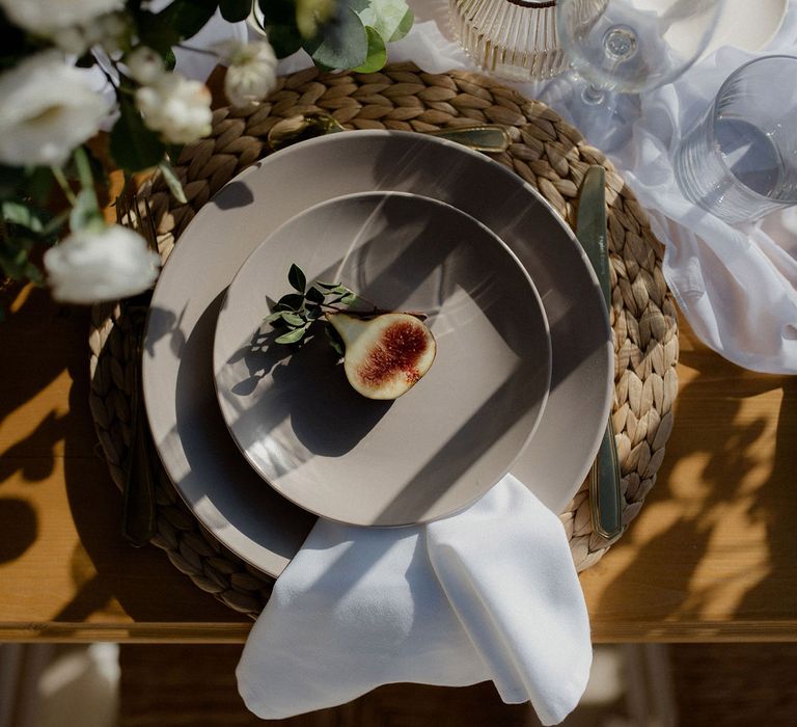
Depth to the spot at <762, 235>, please.
Options: 2.689 m | 0.786 m | 1.454 m | 0.425 m
0.786 m
For this image, determine the depth of the silver knife.
Options: 0.723 m | 6.486 m | 3.121 m | 1.502 m
0.723 m
Taking depth into account, what's the distance between the woven placemat at <533, 163> and the green sprig at <309, 307>?
Options: 0.396 m | 0.180 m | 0.082 m
0.180 m
Can you estimate how far the halved fig at <384, 352> is from the spot at <356, 100>?
Options: 0.199 m | 0.730 m | 1.399 m | 0.381 m
0.199 m
In this picture, how far from the camera is the woven placemat?
Options: 1.539 m | 0.743 m | 0.359 m | 0.173 m
0.743 m
How much is the distance from the silver knife at <601, 267> to the white napkin at <427, 613>?
Options: 0.123 m | 0.236 m
0.236 m
What distance is the halved fig from the camera at?
Options: 0.634 m | 0.415 m
0.634 m
